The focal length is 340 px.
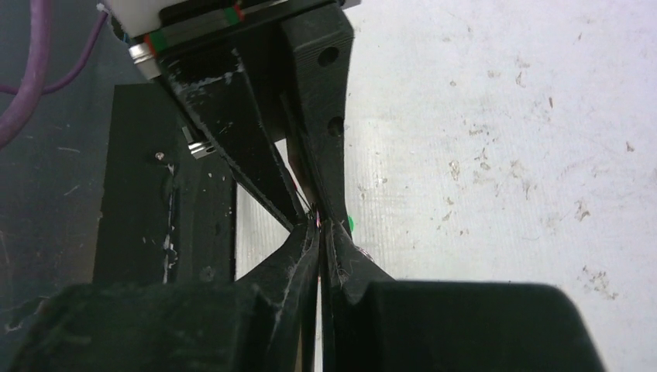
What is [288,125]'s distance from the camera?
0.14m

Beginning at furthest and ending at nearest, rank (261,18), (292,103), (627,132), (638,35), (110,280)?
(638,35), (627,132), (110,280), (292,103), (261,18)

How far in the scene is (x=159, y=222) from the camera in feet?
1.10

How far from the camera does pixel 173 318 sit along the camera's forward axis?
0.03 metres

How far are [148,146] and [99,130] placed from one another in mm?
60

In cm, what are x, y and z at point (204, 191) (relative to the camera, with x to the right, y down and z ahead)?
(-12.5, 0.6, 34.4)

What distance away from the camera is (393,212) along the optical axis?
0.34 meters

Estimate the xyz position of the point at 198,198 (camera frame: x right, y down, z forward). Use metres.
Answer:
(-0.130, 0.013, 0.342)

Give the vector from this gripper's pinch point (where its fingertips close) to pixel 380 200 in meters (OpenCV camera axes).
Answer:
(0.058, -0.003, 0.192)

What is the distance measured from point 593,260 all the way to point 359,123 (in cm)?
26.9

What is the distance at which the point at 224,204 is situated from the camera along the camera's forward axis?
1.119ft

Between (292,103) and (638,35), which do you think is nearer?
(292,103)

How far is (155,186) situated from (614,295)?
0.46 m

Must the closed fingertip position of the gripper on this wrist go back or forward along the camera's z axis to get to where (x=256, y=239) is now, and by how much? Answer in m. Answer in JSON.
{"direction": "forward", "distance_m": 0.183}

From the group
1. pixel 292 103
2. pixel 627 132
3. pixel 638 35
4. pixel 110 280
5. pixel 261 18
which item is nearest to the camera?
pixel 261 18

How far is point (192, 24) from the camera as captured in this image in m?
0.10

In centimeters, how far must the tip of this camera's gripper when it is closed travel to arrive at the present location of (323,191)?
1.6

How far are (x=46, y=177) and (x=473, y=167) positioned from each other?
1.468 feet

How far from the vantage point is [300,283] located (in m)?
0.09

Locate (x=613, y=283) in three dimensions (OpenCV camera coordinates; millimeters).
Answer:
(277, 94, 320)

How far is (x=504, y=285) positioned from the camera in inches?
1.34

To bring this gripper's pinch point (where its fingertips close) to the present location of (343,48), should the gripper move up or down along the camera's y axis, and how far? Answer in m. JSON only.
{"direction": "up", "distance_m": 0.063}

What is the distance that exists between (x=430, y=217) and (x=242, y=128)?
262mm

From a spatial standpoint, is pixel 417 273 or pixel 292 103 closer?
pixel 292 103

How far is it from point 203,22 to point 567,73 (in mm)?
425

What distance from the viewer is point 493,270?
0.32 meters

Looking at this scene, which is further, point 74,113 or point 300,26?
point 74,113
